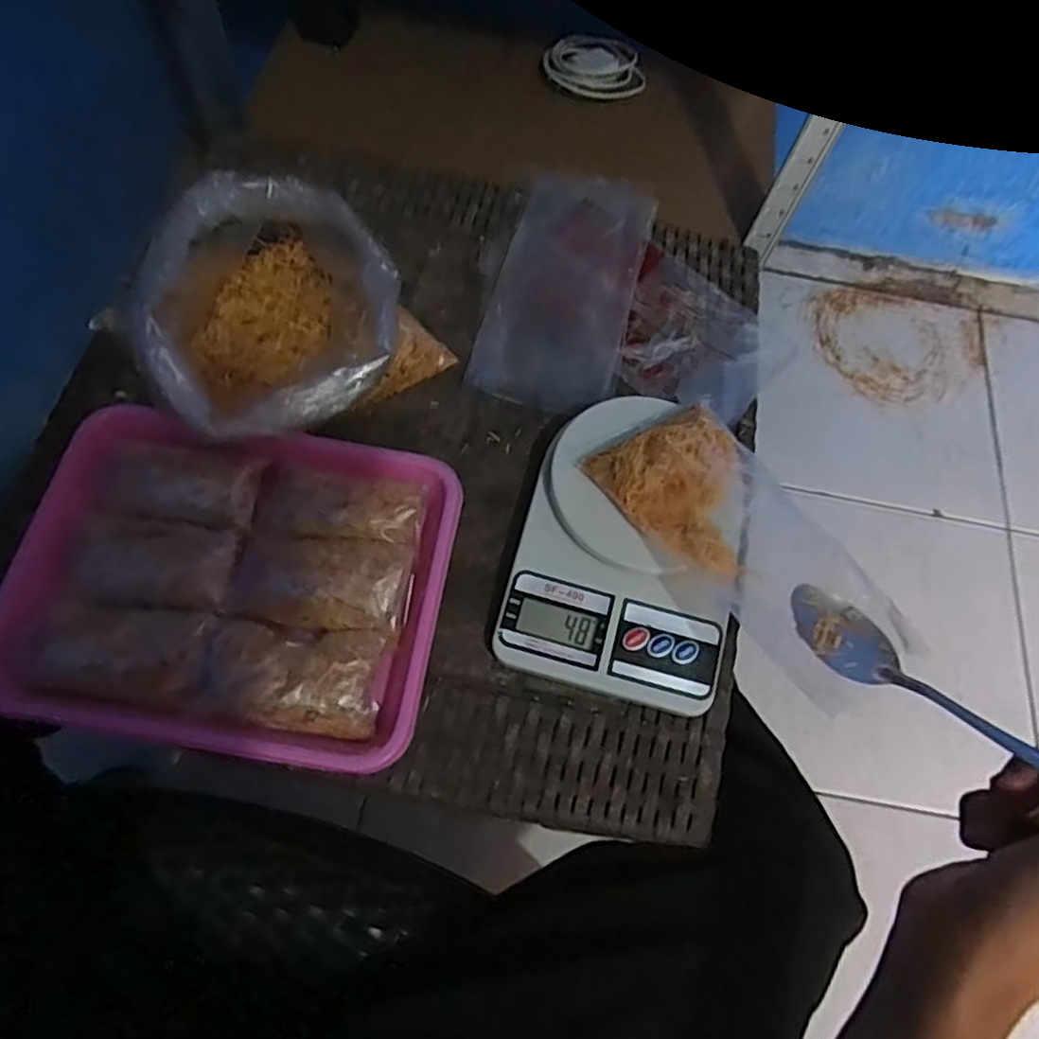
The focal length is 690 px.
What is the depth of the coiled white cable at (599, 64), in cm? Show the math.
Opposite edges: (541, 62), (645, 75)
True span ≈ 12.4 cm
Span in pixels = √((645 - 541)² + (75 - 62)²) = 105 px
Distance = focal length · true span / span in pixels = 690 · 12.4 / 105 = 81.5 cm
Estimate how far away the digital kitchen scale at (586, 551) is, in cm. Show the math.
Opposite edges: (619, 396), (619, 699)
True span ≈ 18.0 cm
Span in pixels = 699 - 396 = 303 px
Distance = focal length · true span / span in pixels = 690 · 18.0 / 303 = 41.0 cm
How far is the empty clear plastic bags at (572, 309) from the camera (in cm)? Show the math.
Opposite edges: (598, 178), (529, 408)
True span ≈ 17.4 cm
Span in pixels = √((598 - 529)² + (408 - 178)²) = 240 px
Distance = focal length · true span / span in pixels = 690 · 17.4 / 240 = 50.0 cm
